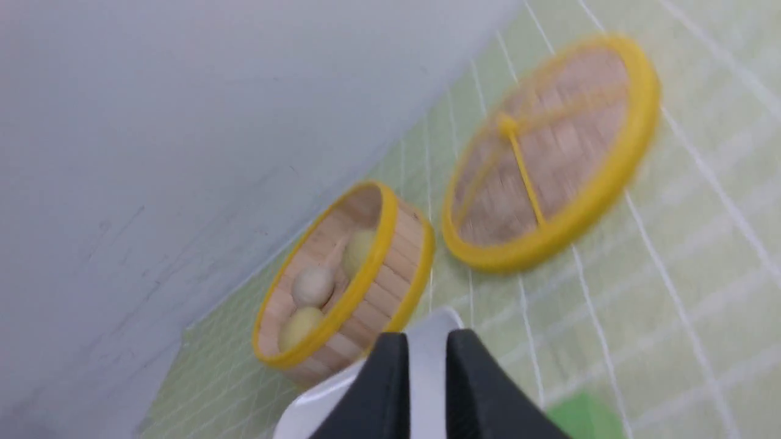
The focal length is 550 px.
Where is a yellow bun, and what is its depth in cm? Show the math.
Position in the image: (307, 316)
Opposite edges: (278, 345), (316, 308)
Apparent size = √((316 − 278)² + (345 − 308)²) = 53 px
Real size ≈ 5.1 cm
Depth = focal length × real size ÷ apparent size = 550 × 5.1 ÷ 53 = 52.9 cm
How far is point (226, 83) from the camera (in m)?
0.752
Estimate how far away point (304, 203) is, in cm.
86.6
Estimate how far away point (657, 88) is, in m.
0.383
